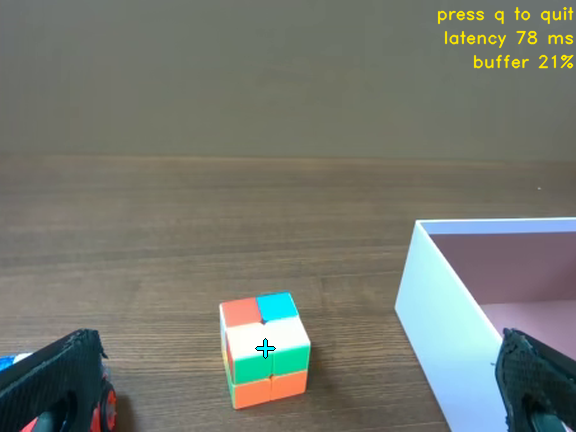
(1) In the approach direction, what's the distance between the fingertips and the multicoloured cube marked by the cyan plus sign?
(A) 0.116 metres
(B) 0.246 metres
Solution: A
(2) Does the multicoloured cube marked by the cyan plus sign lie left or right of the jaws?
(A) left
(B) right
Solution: A
